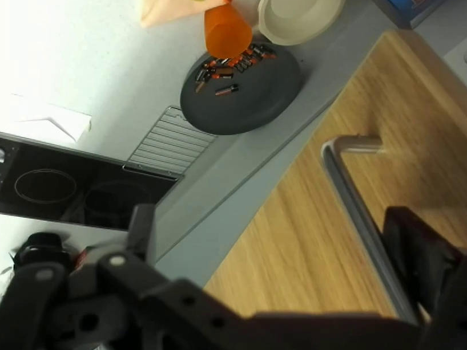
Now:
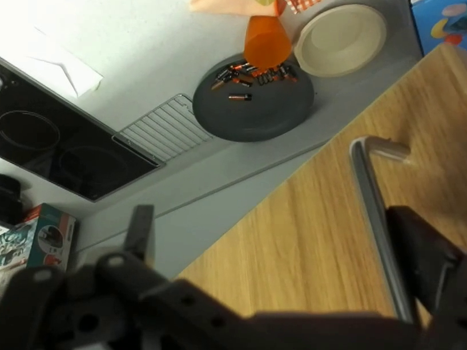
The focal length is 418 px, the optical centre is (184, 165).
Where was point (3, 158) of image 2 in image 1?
[35, 218]
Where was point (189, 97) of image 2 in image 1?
[178, 107]
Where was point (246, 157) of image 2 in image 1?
[257, 145]
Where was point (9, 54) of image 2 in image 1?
[0, 125]
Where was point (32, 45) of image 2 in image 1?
[16, 109]
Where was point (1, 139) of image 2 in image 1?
[25, 201]
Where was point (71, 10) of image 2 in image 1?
[37, 66]
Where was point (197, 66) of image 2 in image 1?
[174, 76]
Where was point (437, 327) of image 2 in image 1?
on the gripper
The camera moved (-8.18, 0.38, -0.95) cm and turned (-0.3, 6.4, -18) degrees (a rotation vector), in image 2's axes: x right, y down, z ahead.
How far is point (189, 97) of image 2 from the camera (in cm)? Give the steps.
Same point in image 1: (178, 107)
Lens distortion: small
With the camera's turn undone = (178, 107) rotated by (0.3, -6.4, 18) degrees = (151, 98)
Shift in x = 151 - 189 = -38 px
Pixels from centre = 151 - 184 = -33 px
Depth = (focal length * move right - pixels from centre * move ahead) / shift = (418 * (-8.18) - (-33) * (-0.95)) / (-38) = (-3419.24 - 31.35) / (-38) = -3450.59 / (-38) = 90.8 cm
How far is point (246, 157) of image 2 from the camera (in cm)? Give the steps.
Same point in image 1: (257, 145)
Lens distortion: small
With the camera's turn undone = (257, 145) rotated by (0.3, -6.4, 18) degrees = (213, 159)
Shift in x = 213 - 246 = -33 px
Pixels from centre = 213 - 184 = 29 px
Depth = (focal length * move right - pixels from centre * move ahead) / shift = (418 * (-8.18) - 29 * (-0.95)) / (-33) = (-3419.24 - (-27.55)) / (-33) = -3391.69 / (-33) = 102.8 cm
